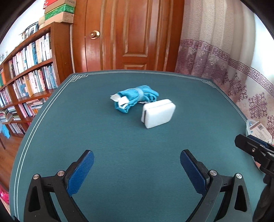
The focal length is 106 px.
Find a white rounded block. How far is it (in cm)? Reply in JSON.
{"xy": [158, 113], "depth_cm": 18.5}
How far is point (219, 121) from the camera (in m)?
0.24
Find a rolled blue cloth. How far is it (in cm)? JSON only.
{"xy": [135, 99], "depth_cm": 22.5}
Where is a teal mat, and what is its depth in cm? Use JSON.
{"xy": [120, 136], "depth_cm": 19.0}
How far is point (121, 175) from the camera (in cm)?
14.0
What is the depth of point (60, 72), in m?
0.51
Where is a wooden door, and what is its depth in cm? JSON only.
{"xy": [130, 34], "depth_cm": 57.4}
